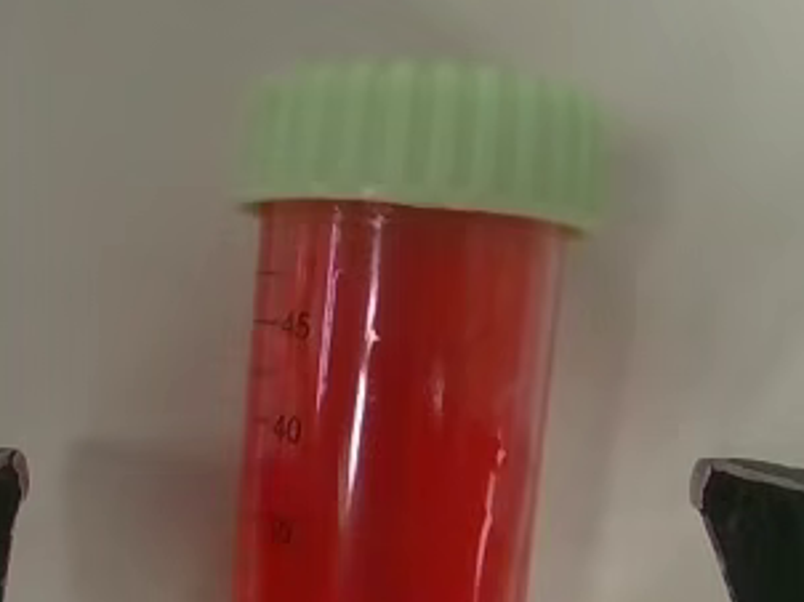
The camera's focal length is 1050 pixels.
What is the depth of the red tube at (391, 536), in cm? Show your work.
True size ≈ 3.1 cm
Edge pixels: (237, 530), (527, 543)
Size in pixels = √((527 − 237)² + (543 − 530)²) = 290 px
Depth = focal length × true size ÷ size in pixels = 1050 × 3.1 ÷ 290 = 11.2 cm
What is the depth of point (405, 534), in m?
0.104
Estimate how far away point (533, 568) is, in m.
0.125
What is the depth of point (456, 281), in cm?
10.1
